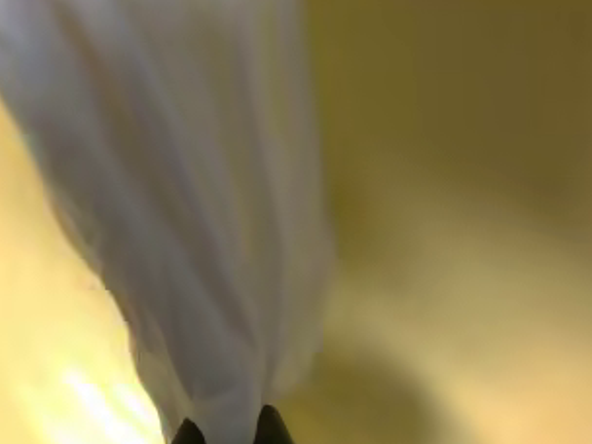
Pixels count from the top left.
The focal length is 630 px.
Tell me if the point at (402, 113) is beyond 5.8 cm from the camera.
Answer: Yes
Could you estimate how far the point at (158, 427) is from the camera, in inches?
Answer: 5.0 in
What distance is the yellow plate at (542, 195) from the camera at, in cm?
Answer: 12.4 cm
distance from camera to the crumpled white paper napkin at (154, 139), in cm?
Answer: 11.8 cm
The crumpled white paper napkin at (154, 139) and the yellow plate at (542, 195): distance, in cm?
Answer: 7.3 cm
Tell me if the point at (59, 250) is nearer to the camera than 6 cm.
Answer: No
